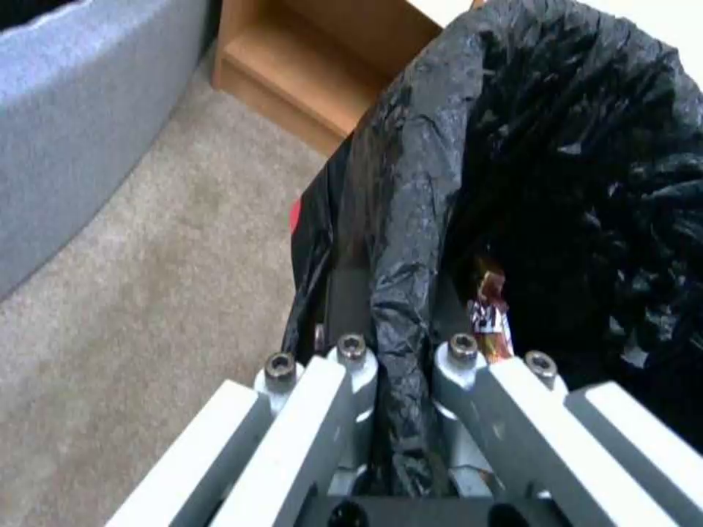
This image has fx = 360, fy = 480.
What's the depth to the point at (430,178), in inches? Roughly 4.4 inches.
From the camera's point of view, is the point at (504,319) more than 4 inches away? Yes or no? Yes.
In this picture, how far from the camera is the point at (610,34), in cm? Roughly 16.7 centimetres.
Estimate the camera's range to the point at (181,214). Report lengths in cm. Roughly 52.5 centimetres.
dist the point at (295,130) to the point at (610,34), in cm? Roughly 62.5 centimetres.
